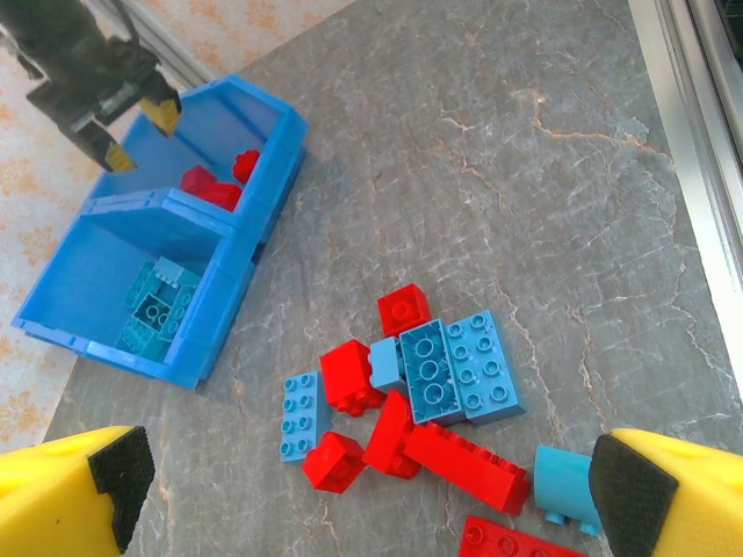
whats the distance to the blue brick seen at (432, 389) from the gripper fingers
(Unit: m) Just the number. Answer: 0.203
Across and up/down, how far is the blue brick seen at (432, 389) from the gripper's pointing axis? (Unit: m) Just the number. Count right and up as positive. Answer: (0.039, -0.117)
